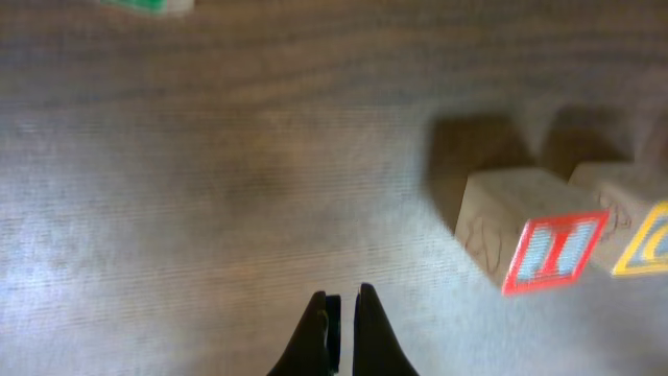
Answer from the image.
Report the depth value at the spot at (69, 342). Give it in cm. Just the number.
12.1
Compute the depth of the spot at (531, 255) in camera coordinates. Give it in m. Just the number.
0.106
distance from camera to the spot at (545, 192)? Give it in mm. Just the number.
111
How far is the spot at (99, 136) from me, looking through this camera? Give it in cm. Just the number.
9.0
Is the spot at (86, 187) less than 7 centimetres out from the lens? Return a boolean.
False
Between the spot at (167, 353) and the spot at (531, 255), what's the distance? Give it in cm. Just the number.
13.9
